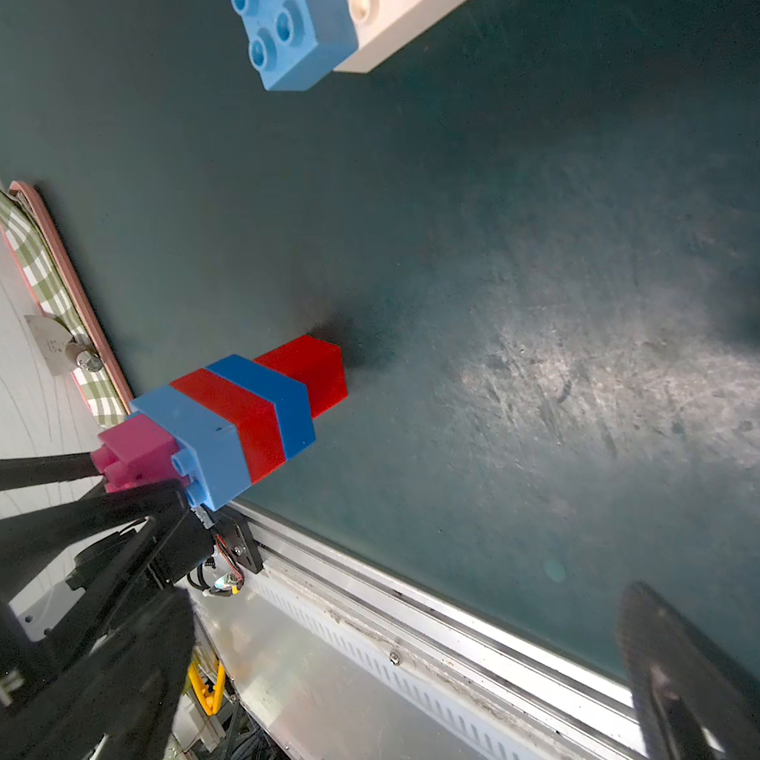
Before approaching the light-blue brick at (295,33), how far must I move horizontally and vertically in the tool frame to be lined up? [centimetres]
Go 3.1 cm to the left and 11.5 cm up.
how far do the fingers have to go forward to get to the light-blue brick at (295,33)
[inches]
About 4.1 in along the axis.
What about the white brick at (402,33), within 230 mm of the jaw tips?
yes
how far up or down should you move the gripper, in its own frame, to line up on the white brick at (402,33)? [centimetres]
In the gripper frame, the vertical correction needed to align with the white brick at (402,33) is 11.7 cm up.
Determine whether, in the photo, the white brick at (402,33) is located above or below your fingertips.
In the photo, the white brick at (402,33) is above the fingertips.
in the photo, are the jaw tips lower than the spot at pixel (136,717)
No.
